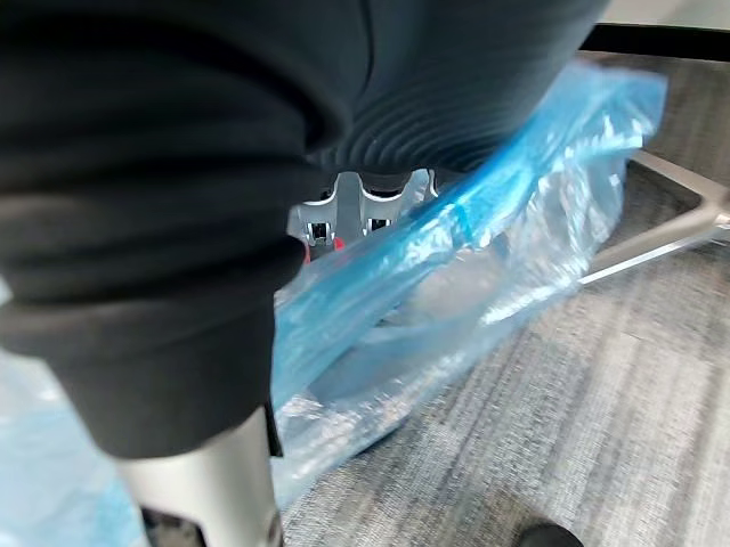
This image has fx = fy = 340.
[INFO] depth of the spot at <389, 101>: 6.1 cm
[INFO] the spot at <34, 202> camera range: 4.0 cm
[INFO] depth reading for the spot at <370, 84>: 5.6 cm
